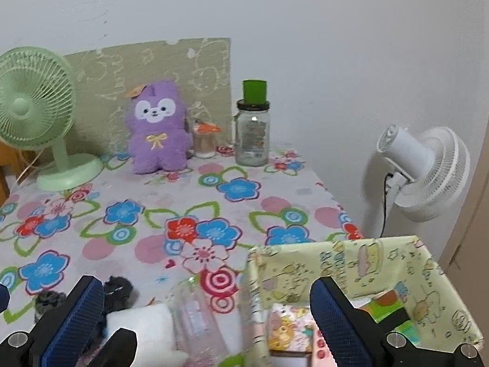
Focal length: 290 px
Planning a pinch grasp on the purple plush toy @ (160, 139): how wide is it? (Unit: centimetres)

12.3

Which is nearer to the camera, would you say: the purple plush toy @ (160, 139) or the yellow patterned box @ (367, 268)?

yellow patterned box

